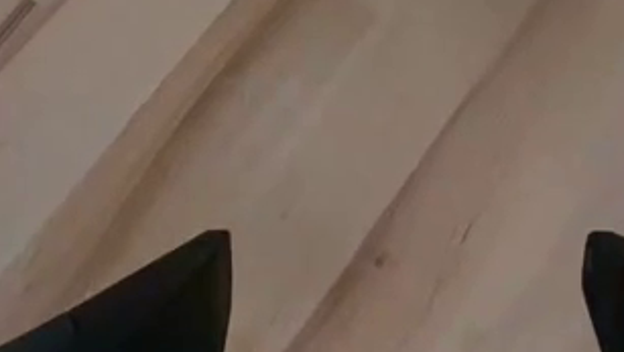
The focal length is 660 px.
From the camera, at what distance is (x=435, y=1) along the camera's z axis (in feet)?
0.85

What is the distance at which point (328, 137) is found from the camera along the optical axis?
24.8cm

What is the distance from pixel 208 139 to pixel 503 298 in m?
0.13

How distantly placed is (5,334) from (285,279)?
0.10m

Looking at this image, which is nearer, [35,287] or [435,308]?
[35,287]

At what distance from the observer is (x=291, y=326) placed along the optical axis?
243mm

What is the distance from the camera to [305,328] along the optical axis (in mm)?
244

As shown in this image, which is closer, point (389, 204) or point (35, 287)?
point (35, 287)

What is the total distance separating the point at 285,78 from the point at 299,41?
0.050ft

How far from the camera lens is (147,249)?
0.774ft

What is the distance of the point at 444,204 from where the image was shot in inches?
10.02

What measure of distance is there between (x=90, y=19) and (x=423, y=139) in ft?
0.43

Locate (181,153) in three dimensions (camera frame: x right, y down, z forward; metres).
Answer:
(-0.046, -0.008, 0.239)

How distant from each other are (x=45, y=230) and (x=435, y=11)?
165mm

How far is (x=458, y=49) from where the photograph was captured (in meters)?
0.26

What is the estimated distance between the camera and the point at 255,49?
0.24 meters

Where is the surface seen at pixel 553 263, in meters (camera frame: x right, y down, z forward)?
(0.098, 0.035, 0.261)

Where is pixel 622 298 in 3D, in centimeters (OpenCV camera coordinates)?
(4.4, 1.7, 9.1)

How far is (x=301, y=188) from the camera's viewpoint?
9.68 inches

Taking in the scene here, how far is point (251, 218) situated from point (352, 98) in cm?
5.9

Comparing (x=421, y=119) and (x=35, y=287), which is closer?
(x=35, y=287)
